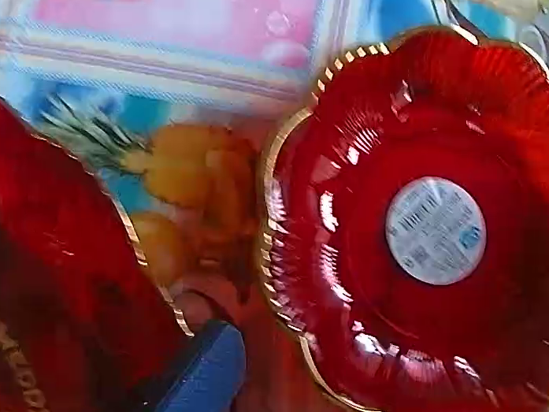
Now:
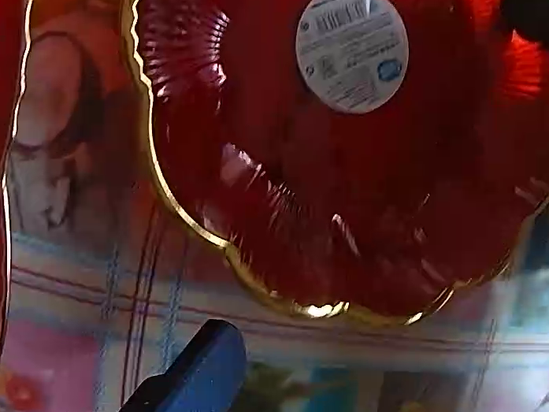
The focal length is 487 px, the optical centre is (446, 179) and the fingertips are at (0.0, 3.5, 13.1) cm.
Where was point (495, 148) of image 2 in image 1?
out of view
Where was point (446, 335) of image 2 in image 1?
out of view
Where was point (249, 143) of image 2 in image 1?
[375, 332]
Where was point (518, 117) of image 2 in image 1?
out of view
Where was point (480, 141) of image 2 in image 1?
out of view
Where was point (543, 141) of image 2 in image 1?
out of view
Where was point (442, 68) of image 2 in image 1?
[512, 220]
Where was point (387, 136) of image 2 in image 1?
[482, 290]
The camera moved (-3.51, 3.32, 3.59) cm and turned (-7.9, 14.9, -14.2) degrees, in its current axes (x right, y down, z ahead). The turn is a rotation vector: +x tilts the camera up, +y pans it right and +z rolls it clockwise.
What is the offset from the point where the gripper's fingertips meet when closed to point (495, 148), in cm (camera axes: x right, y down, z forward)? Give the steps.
Match in image 1: out of view, so can't triangulate
Depth by eye ≈ 19.8 cm
Right of the camera = (x - centre x) · depth / focal length = (495 - 446) · 19.8 / 487 = 2.0 cm
Down from the camera = (y - centre y) · depth / focal length = (148 - 179) · 19.8 / 487 = -1.3 cm
Offset = (right, down, depth) - fingertips = (2.0, -1.3, 19.8) - (0.0, 3.5, 13.1) = (2.0, -4.8, 6.7) cm
Between the fingers? no
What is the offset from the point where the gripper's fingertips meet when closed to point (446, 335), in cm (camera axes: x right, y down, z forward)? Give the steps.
Match in image 1: out of view, so can't triangulate
Depth by eye ≈ 21.4 cm
Right of the camera ≈ 0.0 cm
Down from the camera ≈ 7.1 cm
Offset = (right, down, depth) - fingertips = (0.0, 7.1, 21.4) - (0.0, 3.5, 13.1) = (0.0, 3.6, 8.3) cm
Between the fingers? no
